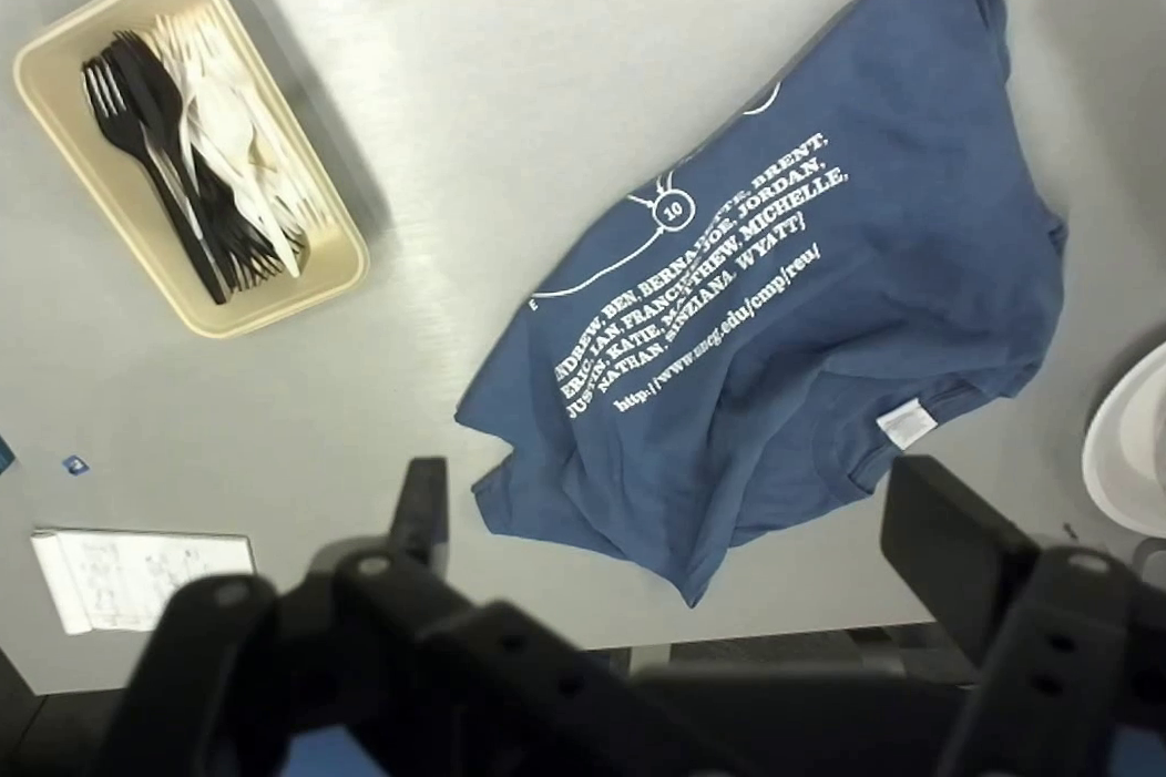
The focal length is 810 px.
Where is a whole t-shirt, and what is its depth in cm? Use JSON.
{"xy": [791, 278], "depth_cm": 58.1}
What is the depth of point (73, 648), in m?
0.86
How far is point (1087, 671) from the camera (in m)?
0.09
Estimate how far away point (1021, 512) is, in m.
0.70
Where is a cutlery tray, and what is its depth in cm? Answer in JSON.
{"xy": [193, 167], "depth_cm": 56.2}
